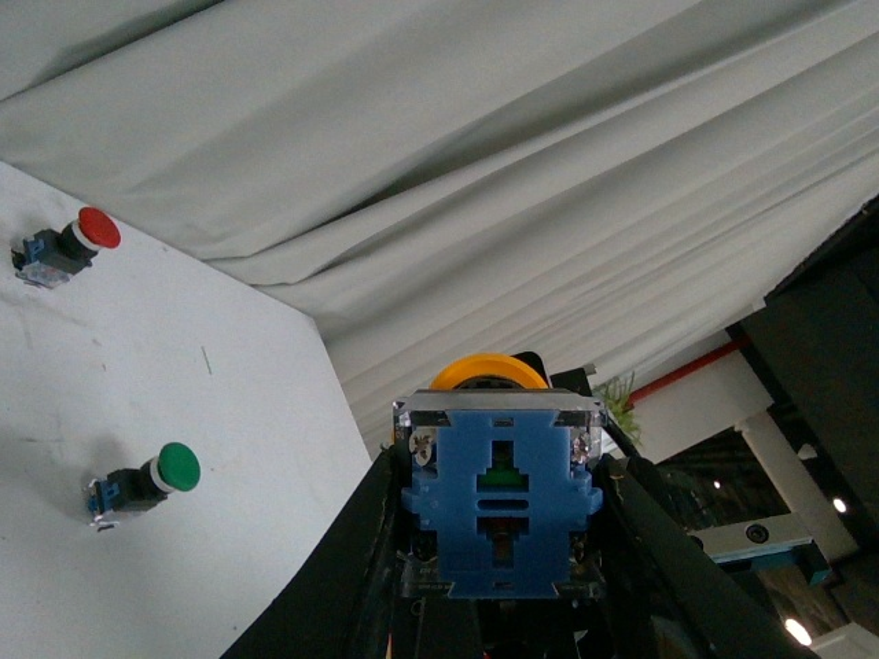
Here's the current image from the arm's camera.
If this photo were flipped upside down, would the red-capped button at (96, 225) appear below the green button at (179, 463)?
=> yes
Would the centre of the photo get closer to the red-capped button at (96, 225) if the red-capped button at (96, 225) were nudged slightly rightward?
=> yes
